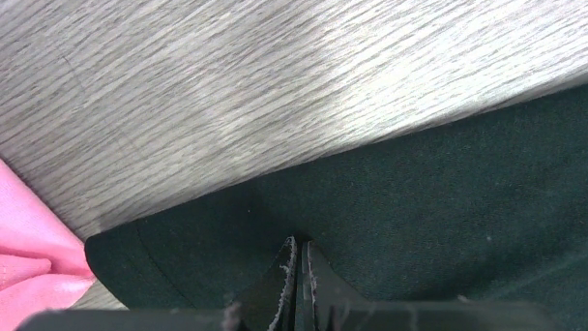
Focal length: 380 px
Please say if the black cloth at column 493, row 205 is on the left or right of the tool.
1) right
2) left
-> 1)
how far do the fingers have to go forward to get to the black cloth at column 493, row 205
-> 0.5 centimetres
